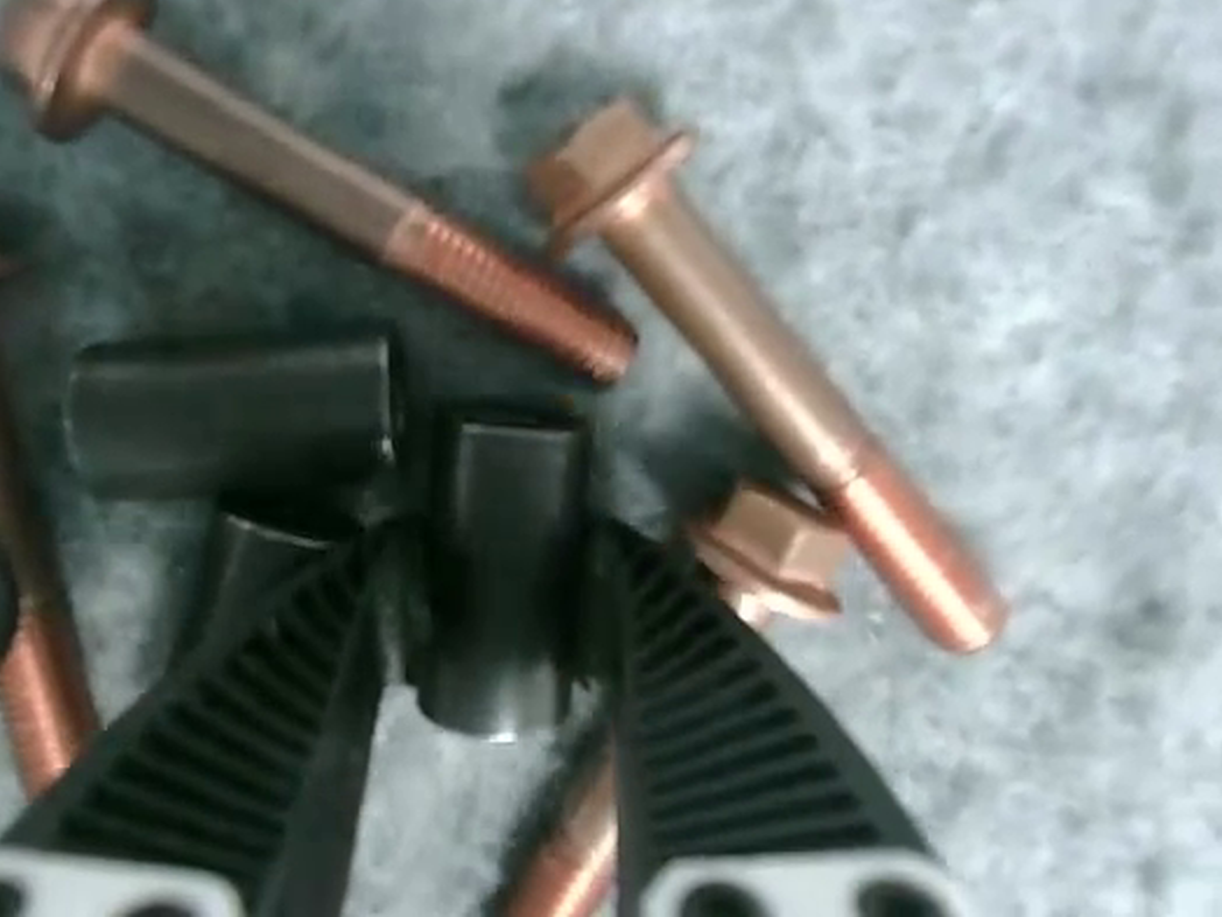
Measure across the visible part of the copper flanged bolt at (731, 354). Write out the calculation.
Actual size ≈ 6.3 cm
Endpoints: (578, 129), (902, 605)
Size in the image = √((902 - 578)² + (605 - 129)²) = 576 px
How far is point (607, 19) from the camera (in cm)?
11.3
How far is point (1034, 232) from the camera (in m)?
0.12
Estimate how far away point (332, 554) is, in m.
0.11
